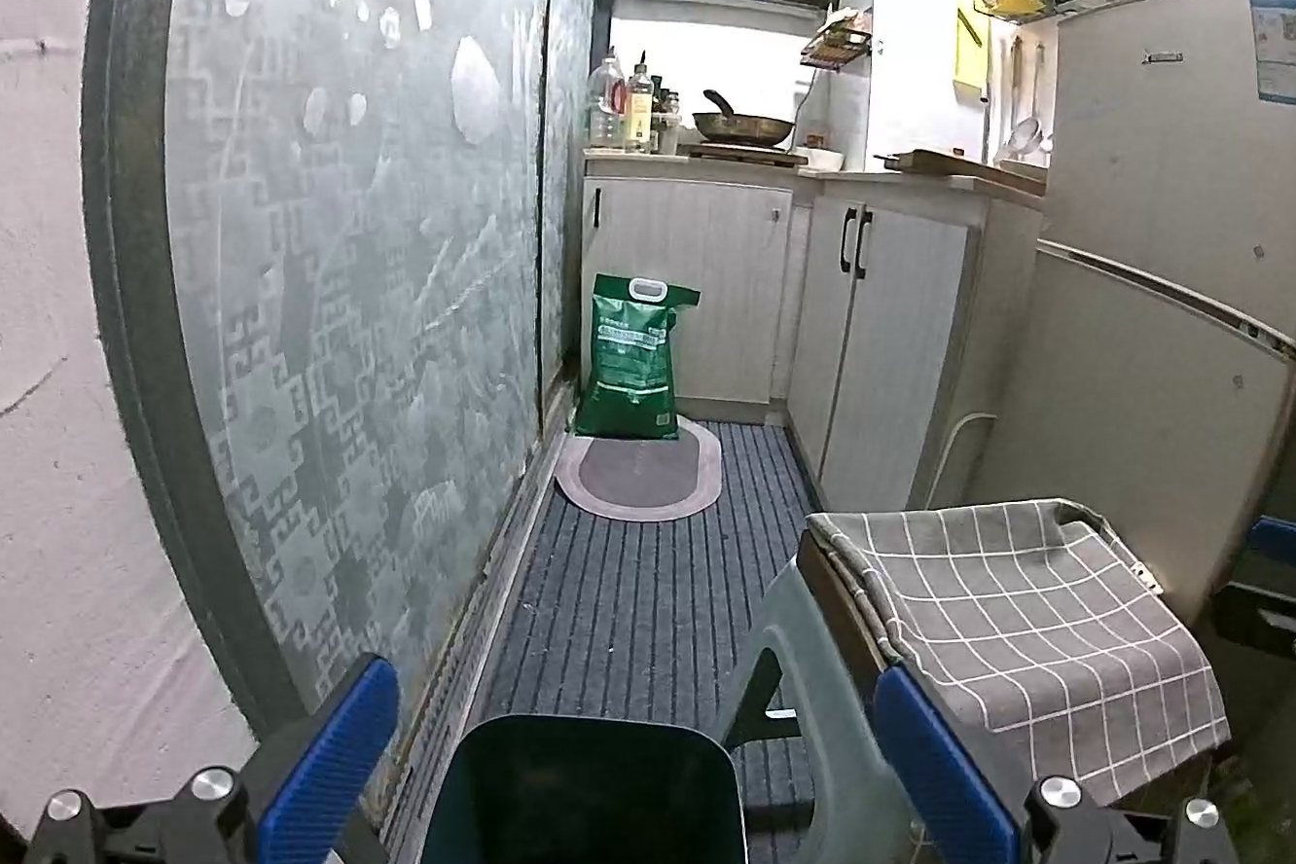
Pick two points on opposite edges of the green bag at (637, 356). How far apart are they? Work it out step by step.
True size ≈ 42.0 cm
Edges: (626, 437), (648, 279)
Apparent size = sqrt((648 - 626)^2 + (437 - 279)^2) = 160 px
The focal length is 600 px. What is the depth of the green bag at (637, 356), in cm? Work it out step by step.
Depth = focal length * true size / apparent size = 600 * 42.0 / 160 = 157.5 cm
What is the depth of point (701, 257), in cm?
146.0
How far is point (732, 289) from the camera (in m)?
1.498
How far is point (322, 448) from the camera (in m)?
0.401
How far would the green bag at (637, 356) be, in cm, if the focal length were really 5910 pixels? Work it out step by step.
Depth = focal length * true size / apparent size = 5910 * 42.0 / 160 = 1551.4 cm
